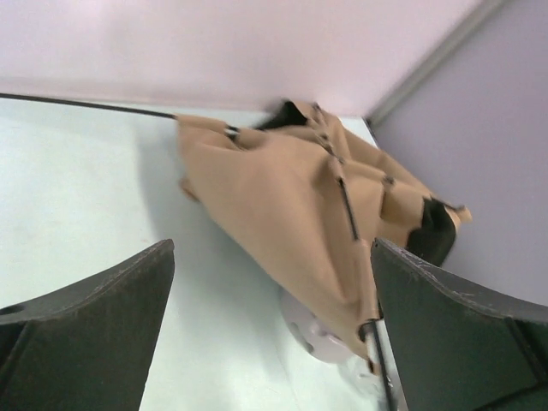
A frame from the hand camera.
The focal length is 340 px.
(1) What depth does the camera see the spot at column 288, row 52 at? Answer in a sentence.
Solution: Looking through the camera, the spot at column 288, row 52 is about 59.1 centimeters away.
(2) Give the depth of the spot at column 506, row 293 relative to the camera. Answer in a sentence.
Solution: By my estimate, the spot at column 506, row 293 is 67.2 centimeters from the camera.
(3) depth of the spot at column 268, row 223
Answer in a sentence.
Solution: The camera sees the spot at column 268, row 223 at a depth of 36.0 centimeters.
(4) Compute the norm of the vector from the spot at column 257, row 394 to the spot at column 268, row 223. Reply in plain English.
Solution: Straight-line distance, the spot at column 257, row 394 to the spot at column 268, row 223: 24.3 centimeters.
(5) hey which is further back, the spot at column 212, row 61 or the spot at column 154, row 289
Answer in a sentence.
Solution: As for the spot at column 212, row 61 and the spot at column 154, row 289, the farther away is the spot at column 212, row 61.
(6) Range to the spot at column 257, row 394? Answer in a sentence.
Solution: In camera coordinates, the spot at column 257, row 394 has a depth of 43.8 centimeters.
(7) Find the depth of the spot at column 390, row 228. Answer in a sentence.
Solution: The z-distance from the camera to the spot at column 390, row 228 is 48.9 centimeters.
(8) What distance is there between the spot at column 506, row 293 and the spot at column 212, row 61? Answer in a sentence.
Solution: The spot at column 506, row 293 and the spot at column 212, row 61 are 71.7 centimeters apart.
